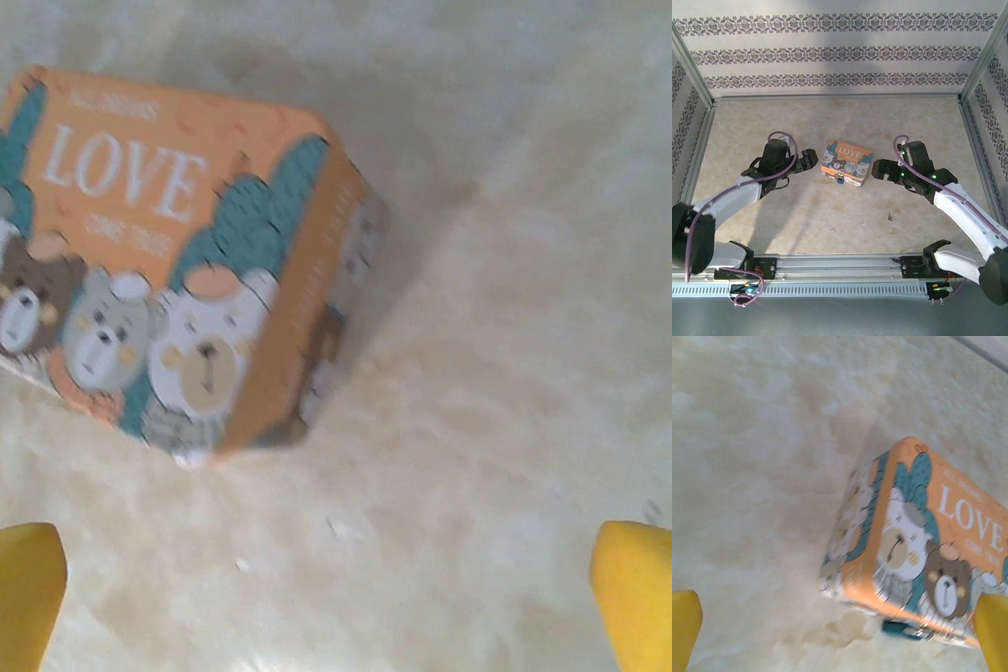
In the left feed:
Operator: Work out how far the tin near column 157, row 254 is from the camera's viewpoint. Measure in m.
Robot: 0.202
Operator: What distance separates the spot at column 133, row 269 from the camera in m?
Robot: 0.205
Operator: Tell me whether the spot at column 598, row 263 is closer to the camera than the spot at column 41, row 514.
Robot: Yes
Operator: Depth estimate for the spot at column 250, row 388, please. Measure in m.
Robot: 0.189
